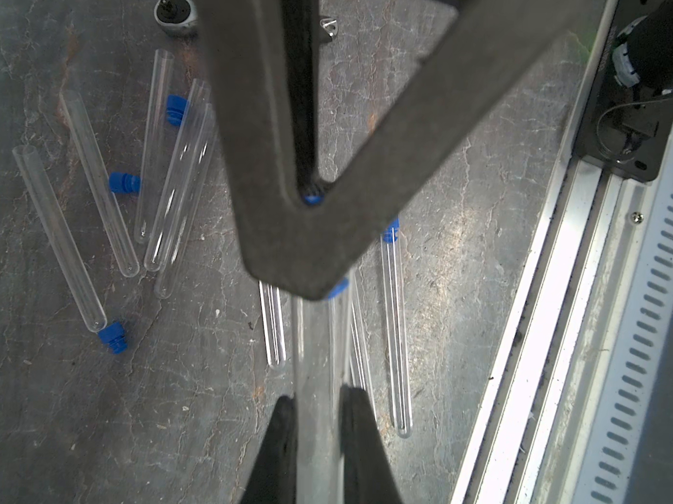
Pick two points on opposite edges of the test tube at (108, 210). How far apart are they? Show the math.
True size: about 15.4 cm
Opposite edges: (66, 90), (132, 276)
Size in the image = sqrt((132 - 66)^2 + (276 - 90)^2) = 197 px
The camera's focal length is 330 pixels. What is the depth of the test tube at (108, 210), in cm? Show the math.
Depth = focal length * true size / size in the image = 330 * 15.4 / 197 = 25.8 cm
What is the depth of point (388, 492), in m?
0.063
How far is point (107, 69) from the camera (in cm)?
27.7
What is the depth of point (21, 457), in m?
0.241
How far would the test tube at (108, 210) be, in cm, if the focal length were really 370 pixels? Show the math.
Depth = focal length * true size / size in the image = 370 * 15.4 / 197 = 28.9 cm
